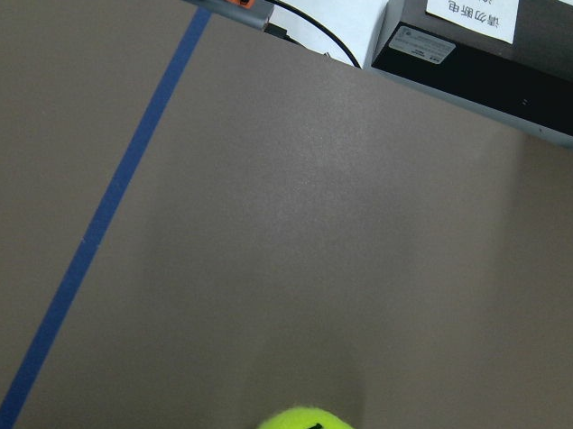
* **point (14, 257) depth estimate:** 22.5 centimeters
* **Euclidean distance point (14, 257) to point (273, 371):** 15.5 centimeters
* **point (71, 373) camera range:** 21.8 centimeters
* **closest between point (568, 194) and point (40, 344):** point (40, 344)
* **measured depth of point (493, 276):** 26.4 centimeters
* **point (273, 371) z-depth:** 23.3 centimeters
* **camera-to-point (503, 397) distance:** 24.9 centimeters
